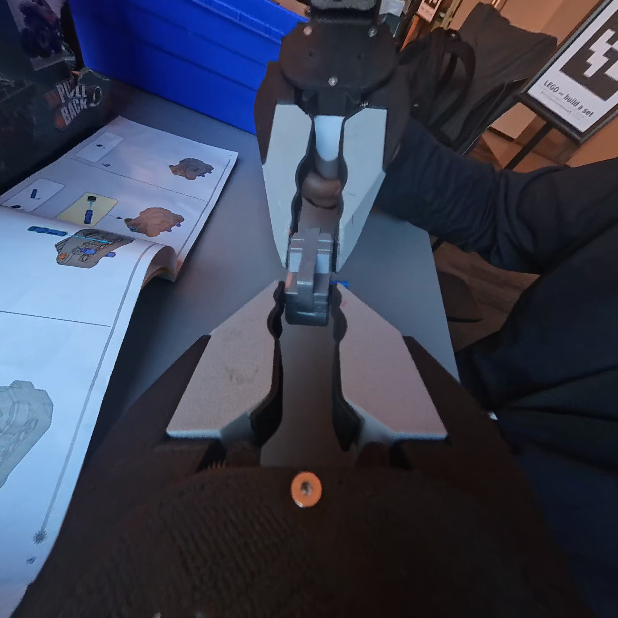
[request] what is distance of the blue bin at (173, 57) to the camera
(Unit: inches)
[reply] I'd estimate 11.6 in.
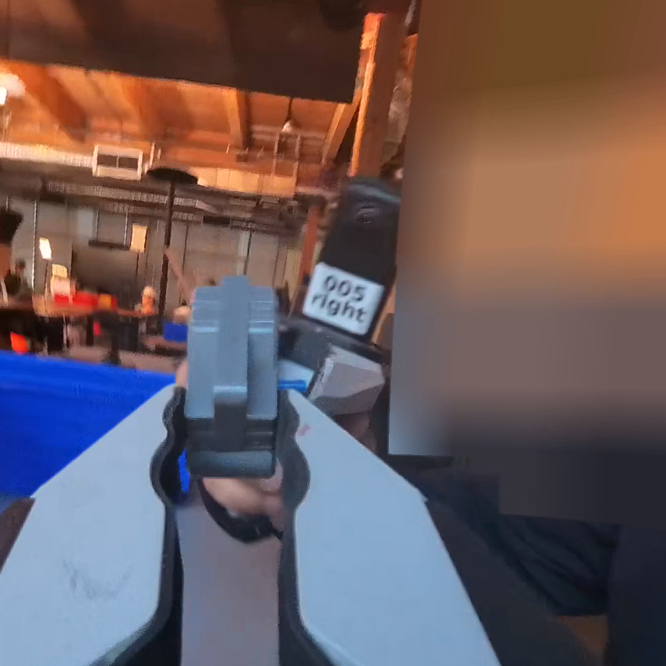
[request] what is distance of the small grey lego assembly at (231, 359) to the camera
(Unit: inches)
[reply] I'd estimate 5.0 in.
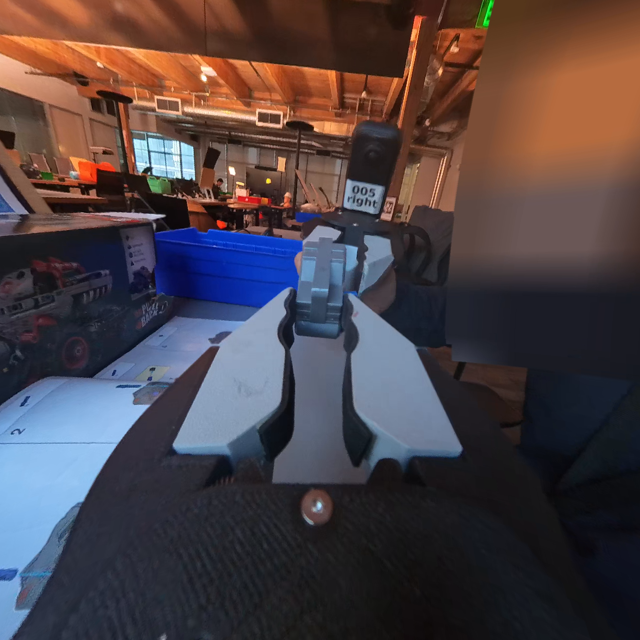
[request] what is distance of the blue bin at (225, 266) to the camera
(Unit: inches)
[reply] I'd estimate 17.8 in.
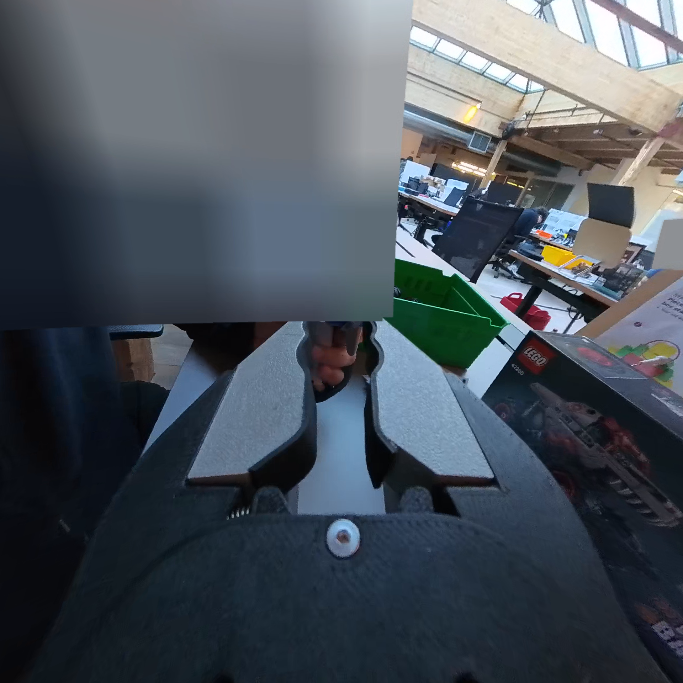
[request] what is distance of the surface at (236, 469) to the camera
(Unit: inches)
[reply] I'd estimate 2.5 in.
